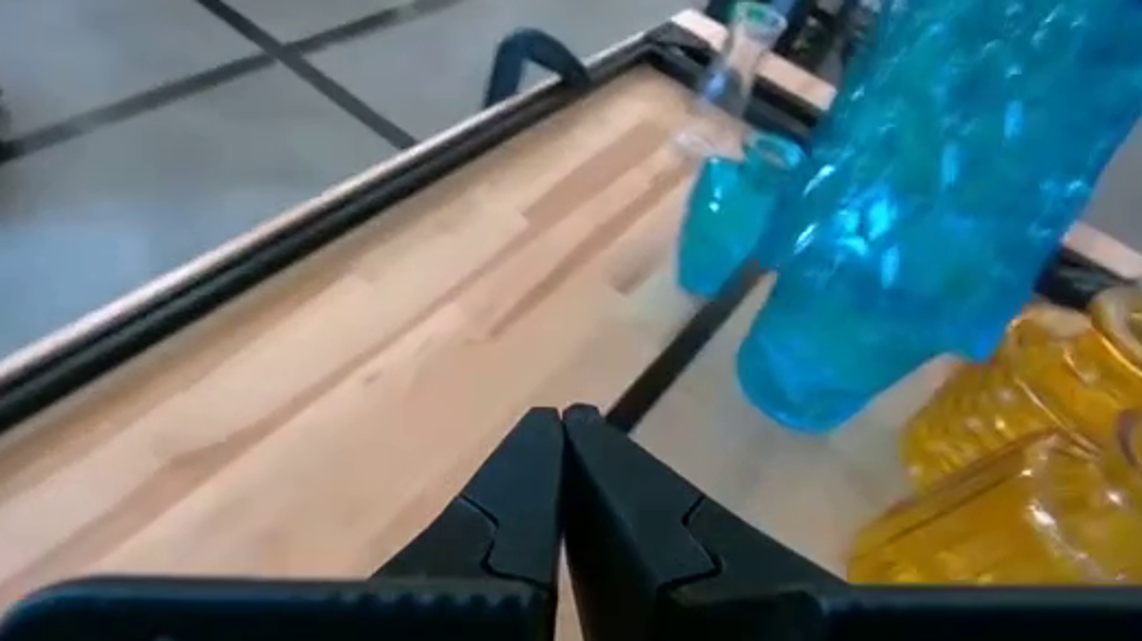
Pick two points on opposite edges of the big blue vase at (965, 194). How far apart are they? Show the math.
Actual size ≈ 6.9 cm
Edge pixels: (829, 109), (1053, 250)
Size in pixels = √((1053 - 829)² + (250 - 109)²) = 265 px
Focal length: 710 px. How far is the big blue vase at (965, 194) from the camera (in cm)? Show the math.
Distance = focal length · actual size / size in pixels = 710 · 6.9 / 265 = 18.5 cm
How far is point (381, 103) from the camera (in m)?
2.13
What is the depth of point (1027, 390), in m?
0.25
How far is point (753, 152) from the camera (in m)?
0.50
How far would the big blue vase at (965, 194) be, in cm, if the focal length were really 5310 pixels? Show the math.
Distance = focal length · actual size / size in pixels = 5310 · 6.9 / 265 = 138.3 cm
